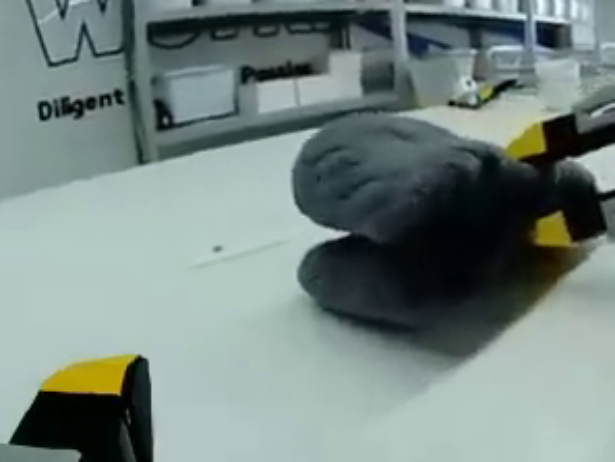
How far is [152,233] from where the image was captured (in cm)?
48.0

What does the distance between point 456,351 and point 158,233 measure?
36.1 cm

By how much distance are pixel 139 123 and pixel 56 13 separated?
835mm

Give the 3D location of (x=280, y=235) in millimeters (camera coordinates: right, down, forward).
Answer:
(-26, 4, 423)

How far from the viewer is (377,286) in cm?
22.5

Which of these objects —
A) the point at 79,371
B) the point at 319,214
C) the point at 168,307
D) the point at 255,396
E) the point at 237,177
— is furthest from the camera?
the point at 237,177

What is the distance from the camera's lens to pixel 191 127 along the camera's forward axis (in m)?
2.137

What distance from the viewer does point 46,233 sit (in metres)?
0.528

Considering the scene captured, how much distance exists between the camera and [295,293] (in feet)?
1.013

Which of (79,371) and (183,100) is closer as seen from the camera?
(79,371)

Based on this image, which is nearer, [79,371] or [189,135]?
[79,371]

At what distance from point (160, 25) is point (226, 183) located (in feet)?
6.778

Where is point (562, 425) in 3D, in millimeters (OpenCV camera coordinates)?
(100, 86, 148)

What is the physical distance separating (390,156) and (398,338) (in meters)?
0.101

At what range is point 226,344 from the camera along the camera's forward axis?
25.8cm

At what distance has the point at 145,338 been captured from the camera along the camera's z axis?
0.273 m

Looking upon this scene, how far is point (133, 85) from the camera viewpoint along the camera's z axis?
2.263 metres

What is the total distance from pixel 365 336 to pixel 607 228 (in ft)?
0.493

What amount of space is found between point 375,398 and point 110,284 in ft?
0.860

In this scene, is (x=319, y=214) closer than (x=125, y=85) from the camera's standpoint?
Yes

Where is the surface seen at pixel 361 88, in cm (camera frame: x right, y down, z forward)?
(33.2, -91.8, 271.2)

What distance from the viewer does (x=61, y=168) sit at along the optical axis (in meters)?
2.216

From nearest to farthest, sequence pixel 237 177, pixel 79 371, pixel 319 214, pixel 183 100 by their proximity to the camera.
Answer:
pixel 79 371
pixel 319 214
pixel 237 177
pixel 183 100
